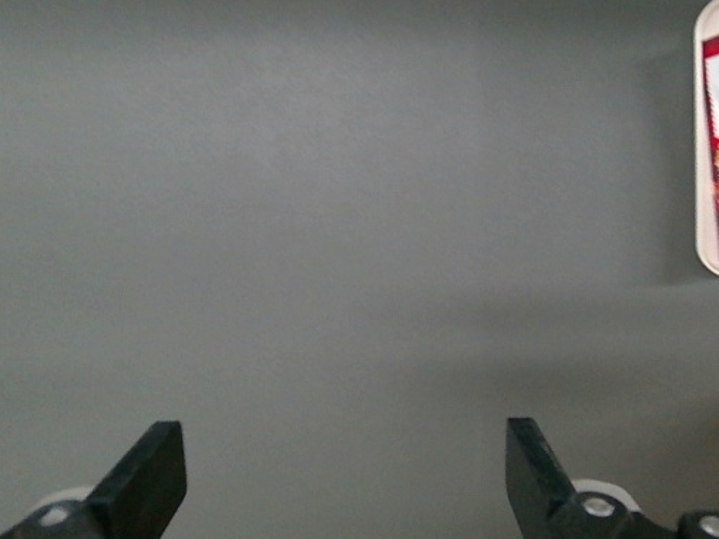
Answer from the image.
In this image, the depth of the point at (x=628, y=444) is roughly 57 centimeters.
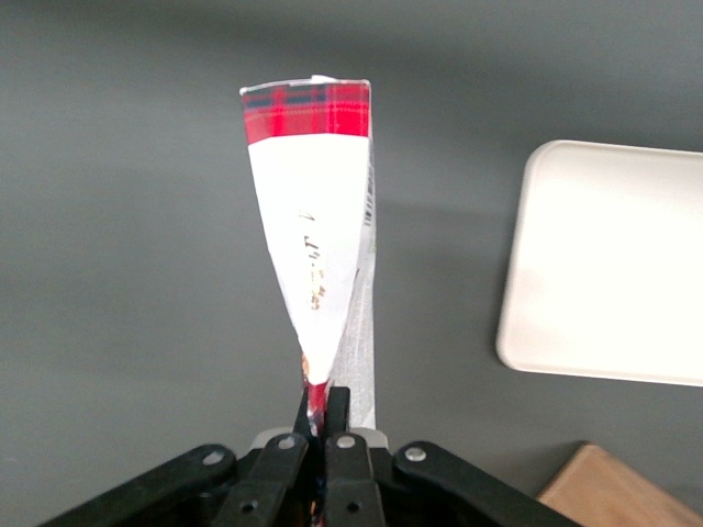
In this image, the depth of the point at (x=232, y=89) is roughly 45 centimeters.
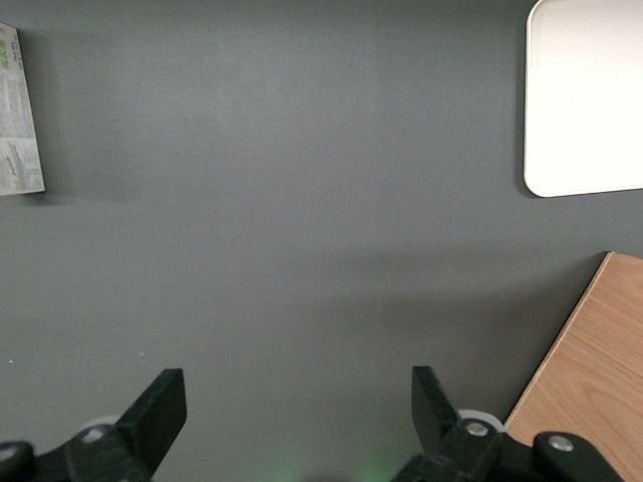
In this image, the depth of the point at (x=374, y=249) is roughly 58 centimeters.
